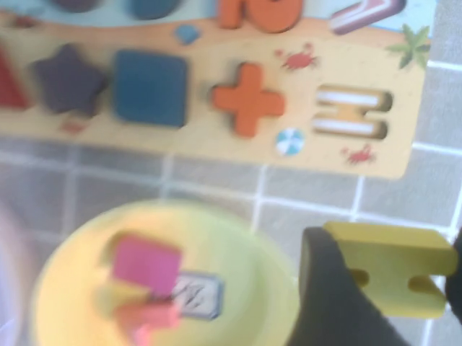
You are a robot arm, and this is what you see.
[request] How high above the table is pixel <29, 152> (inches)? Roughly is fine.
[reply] Pixel <29, 152> is 0 inches above the table.
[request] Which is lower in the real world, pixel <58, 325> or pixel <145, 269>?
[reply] Of pixel <58, 325> and pixel <145, 269>, pixel <145, 269> is lower.
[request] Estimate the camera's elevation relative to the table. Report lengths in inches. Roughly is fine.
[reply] The camera is 9 inches above the table.
